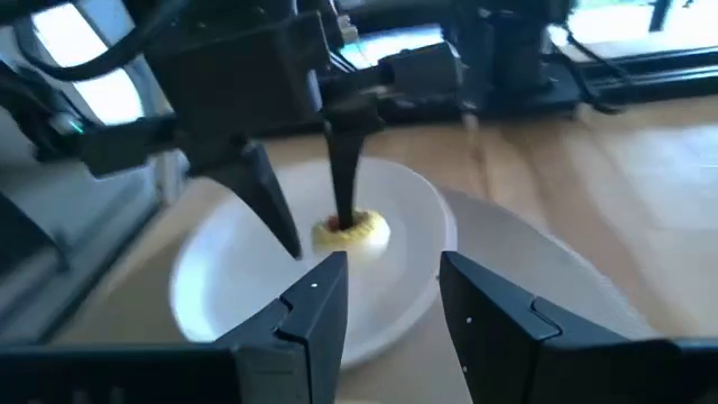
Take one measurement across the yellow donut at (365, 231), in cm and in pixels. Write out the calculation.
Real span ~ 4.7 cm
Opposite edges: (312, 235), (389, 235)
Apparent span = 389 - 312 = 77 px
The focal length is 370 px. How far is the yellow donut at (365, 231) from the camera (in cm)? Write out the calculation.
Depth = focal length * real span / apparent span = 370 * 4.7 / 77 = 22.6 cm
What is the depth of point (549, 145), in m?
0.334
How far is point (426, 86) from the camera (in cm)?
17.4
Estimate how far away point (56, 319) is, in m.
0.271
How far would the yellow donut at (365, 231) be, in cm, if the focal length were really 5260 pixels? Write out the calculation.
Depth = focal length * real span / apparent span = 5260 * 4.7 / 77 = 321.1 cm
